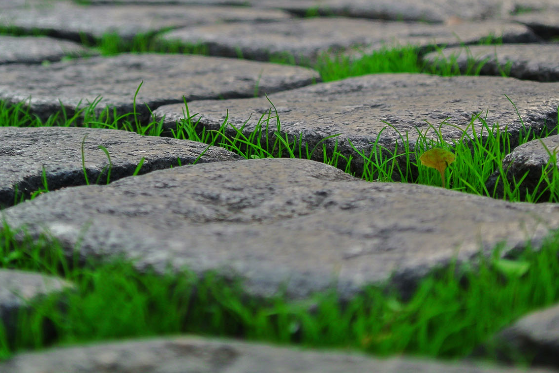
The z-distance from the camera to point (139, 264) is 9 inches.
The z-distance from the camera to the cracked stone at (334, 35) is 16 inches.
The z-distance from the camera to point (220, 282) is 9 inches.
